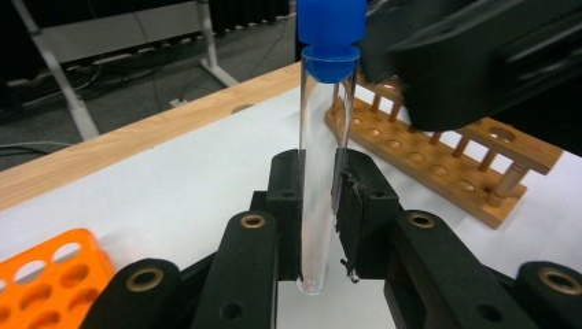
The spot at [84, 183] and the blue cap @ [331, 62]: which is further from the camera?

Between the spot at [84, 183] and the blue cap @ [331, 62], the object deeper in the scene is the spot at [84, 183].

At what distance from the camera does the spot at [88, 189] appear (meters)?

The camera is separated from the spot at [88, 189] by 0.318 meters.

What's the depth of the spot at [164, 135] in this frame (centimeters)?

The distance between the lens and the spot at [164, 135] is 41.9 centimeters.

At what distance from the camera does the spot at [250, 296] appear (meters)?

The distance between the lens and the spot at [250, 296] is 0.050 meters.

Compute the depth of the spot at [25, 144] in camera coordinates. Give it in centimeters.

The distance from the camera to the spot at [25, 144] is 130.7 centimeters.

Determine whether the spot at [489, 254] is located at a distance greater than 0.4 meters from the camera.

No

